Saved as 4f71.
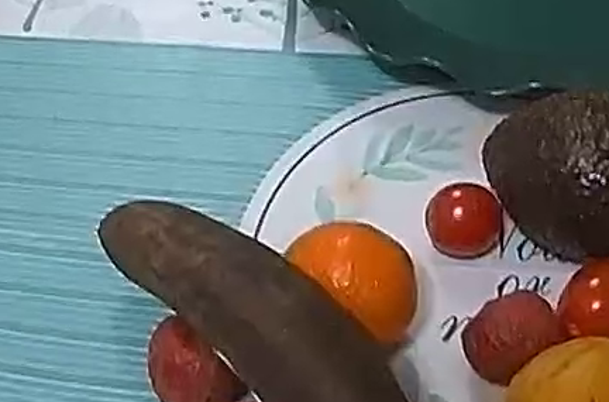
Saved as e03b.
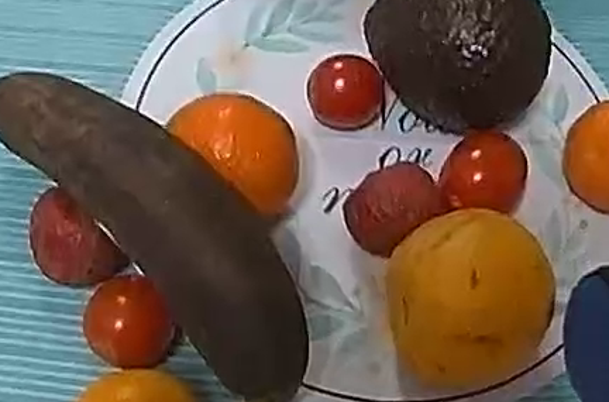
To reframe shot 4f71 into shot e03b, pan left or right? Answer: right
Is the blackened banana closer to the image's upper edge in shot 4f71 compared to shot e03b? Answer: no
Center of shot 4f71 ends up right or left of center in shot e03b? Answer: left
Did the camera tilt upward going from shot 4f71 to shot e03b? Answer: no
